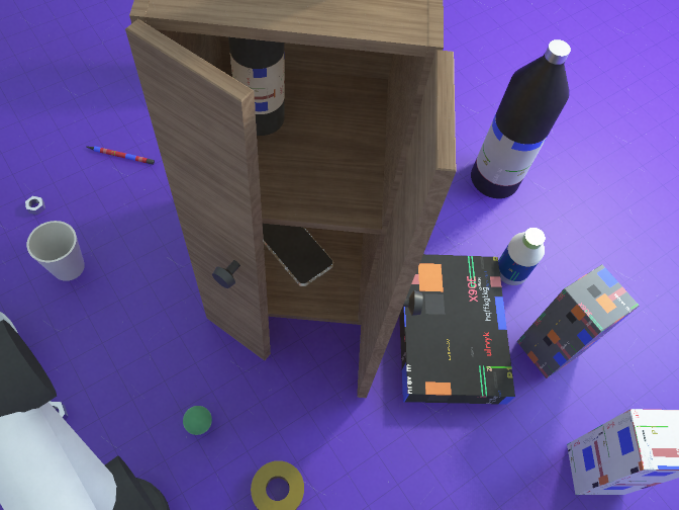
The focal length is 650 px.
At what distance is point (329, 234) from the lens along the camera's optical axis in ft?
3.529

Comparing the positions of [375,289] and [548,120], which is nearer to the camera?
[375,289]

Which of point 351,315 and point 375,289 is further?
point 351,315

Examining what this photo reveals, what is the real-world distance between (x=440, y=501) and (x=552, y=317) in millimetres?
298

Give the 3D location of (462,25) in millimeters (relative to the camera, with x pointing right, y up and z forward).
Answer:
(252, 469, 1340)

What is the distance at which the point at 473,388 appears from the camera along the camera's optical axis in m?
0.939

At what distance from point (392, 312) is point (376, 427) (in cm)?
32.9

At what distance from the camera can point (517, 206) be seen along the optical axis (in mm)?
1142

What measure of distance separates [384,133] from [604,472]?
0.515 m

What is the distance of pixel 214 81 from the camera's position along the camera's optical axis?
475 millimetres

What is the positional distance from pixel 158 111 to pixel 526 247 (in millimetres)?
620

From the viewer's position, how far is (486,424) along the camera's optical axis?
959mm

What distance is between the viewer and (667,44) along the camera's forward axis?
1.358 m

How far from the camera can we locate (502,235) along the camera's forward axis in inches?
43.79

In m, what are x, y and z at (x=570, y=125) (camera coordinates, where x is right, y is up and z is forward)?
(0.436, 0.243, 1.236)

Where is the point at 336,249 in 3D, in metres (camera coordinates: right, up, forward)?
(-0.004, 0.009, 1.063)

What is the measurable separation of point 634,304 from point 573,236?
0.293 m

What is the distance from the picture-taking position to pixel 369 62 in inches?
33.08

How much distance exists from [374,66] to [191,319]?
18.29 inches

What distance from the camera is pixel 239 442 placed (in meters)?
0.921
